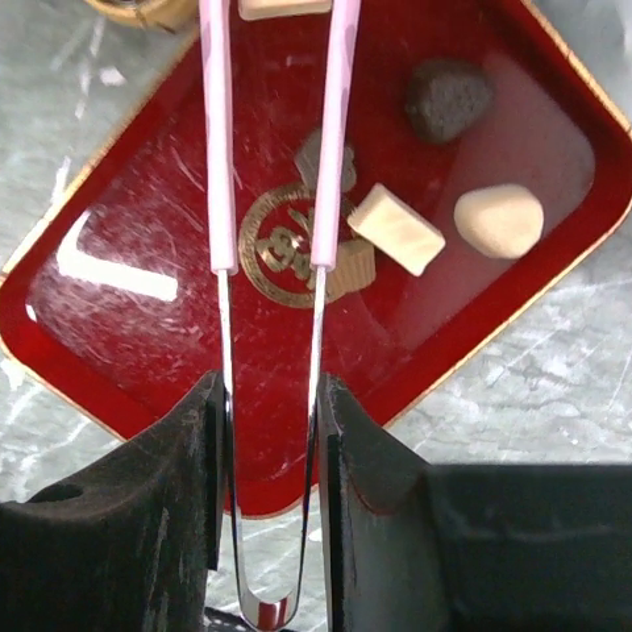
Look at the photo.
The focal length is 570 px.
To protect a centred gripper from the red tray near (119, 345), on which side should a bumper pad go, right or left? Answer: Left.
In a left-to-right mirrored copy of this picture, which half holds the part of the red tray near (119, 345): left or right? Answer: Right.
